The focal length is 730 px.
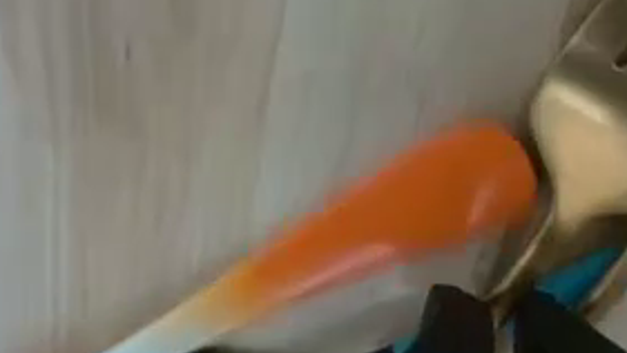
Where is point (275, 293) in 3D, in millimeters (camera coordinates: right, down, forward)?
(-5, 16, 103)

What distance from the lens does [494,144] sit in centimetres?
9.1

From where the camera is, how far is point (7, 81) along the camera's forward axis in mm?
98

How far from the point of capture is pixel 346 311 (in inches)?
4.16

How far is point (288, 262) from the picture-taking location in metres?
0.102

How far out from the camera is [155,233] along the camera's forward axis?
107 mm

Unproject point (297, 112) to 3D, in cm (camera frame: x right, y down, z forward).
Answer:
(-0.2, -0.8, 9.8)

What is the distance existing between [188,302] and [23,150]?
0.030 meters

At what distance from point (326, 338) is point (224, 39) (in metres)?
0.046

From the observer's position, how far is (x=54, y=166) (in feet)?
0.338

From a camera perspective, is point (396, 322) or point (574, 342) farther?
point (396, 322)

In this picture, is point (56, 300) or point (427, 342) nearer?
point (427, 342)

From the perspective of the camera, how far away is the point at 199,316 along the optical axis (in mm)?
105

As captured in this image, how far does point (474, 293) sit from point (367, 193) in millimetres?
23

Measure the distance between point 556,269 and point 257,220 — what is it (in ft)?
0.141

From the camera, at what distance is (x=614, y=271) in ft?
0.315

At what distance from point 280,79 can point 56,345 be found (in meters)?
0.053

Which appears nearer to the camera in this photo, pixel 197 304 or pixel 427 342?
pixel 427 342

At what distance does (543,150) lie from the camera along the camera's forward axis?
92 millimetres

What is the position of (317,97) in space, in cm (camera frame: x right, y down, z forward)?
(0.1, -1.0, 9.7)

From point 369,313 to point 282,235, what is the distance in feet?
0.056
